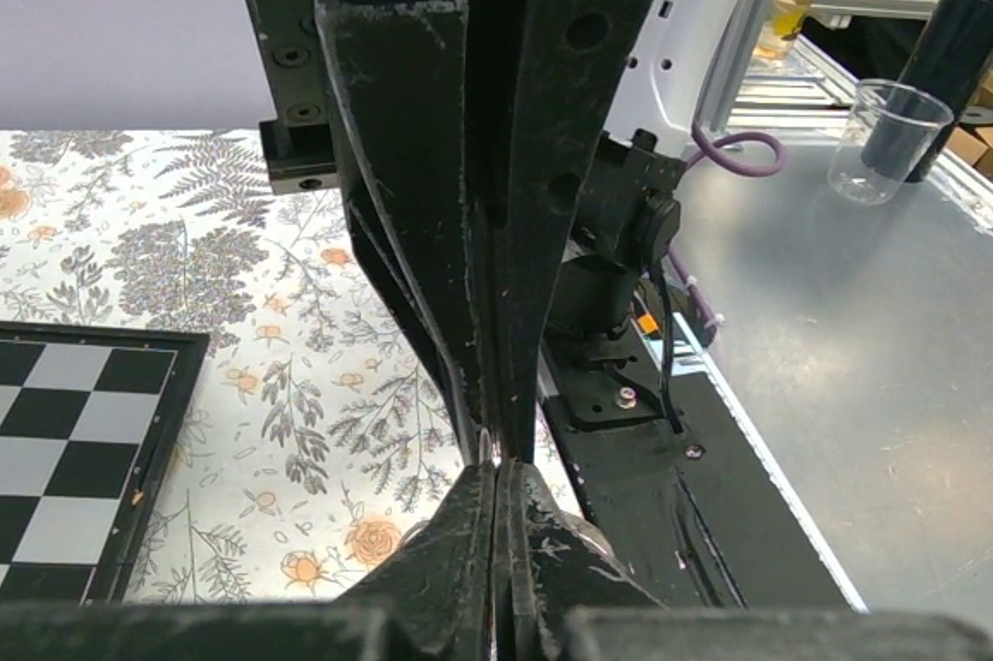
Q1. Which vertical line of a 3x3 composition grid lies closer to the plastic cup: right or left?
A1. right

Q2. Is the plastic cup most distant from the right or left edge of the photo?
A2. left

